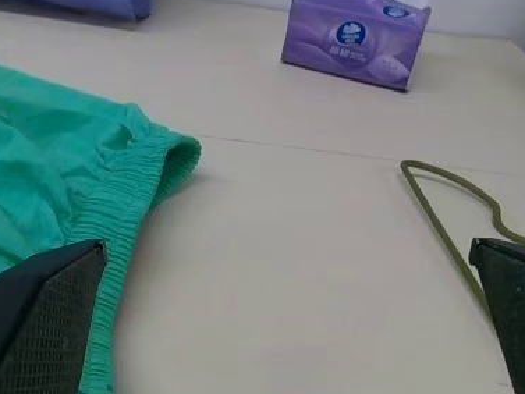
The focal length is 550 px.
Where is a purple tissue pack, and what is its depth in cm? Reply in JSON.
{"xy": [354, 34], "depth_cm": 51.7}
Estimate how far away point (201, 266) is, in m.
0.245
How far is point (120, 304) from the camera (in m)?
0.215
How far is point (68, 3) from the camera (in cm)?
54.4
